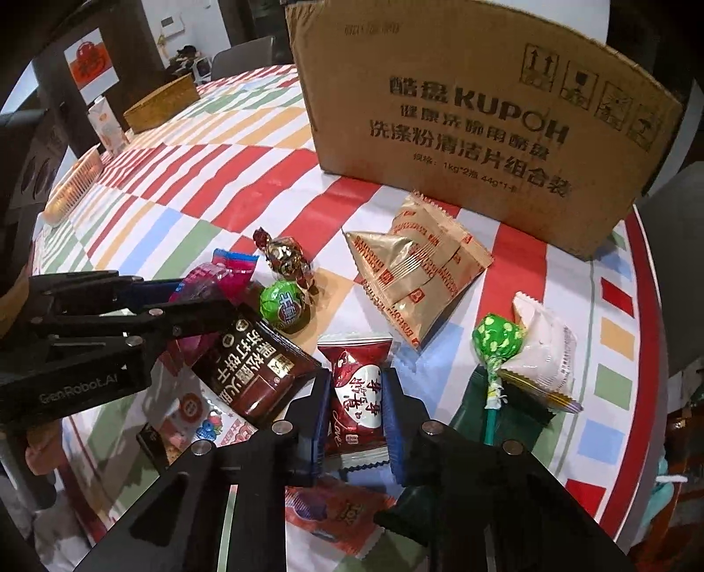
(1) Compare point <385, 129> with point <563, 463>: which one is closer to the camera?
Solution: point <563, 463>
(2) Work out how far point <251, 313> is from the camera's viewpoint. (Unit: millimetres)
Solution: 144
(3) What's the range from the camera to point <357, 204> (millimetres)?
Solution: 193
(4) Seen from the camera, which is farther off, point <163, 225> or point <511, 306>?
Solution: point <163, 225>
(5) How far into the scene is point <456, 489>, counting from the camera (millimetres)?
Solution: 50
(6) How far is point <385, 129> located from point <357, 204> (millimetres)?
Solution: 61
